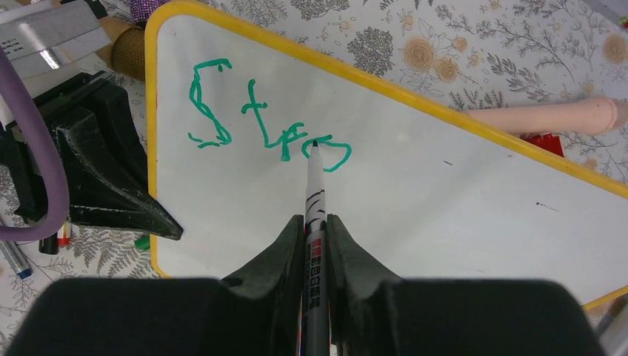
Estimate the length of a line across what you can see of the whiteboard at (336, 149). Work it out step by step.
Physical span: about 25.4 cm
Edges: (149, 137), (578, 166)
Apparent span = sqrt((578 - 149)^2 + (166 - 137)^2) = 430 px
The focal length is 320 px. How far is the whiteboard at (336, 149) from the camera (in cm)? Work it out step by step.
Distance from the camera = focal length * physical span / apparent span = 320 * 25.4 / 430 = 18.9 cm
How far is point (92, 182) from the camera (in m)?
0.223
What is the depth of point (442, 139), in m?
0.175
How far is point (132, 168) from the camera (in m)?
0.236
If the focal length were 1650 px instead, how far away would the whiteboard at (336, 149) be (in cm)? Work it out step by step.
Distance from the camera = focal length * physical span / apparent span = 1650 * 25.4 / 430 = 97.5 cm
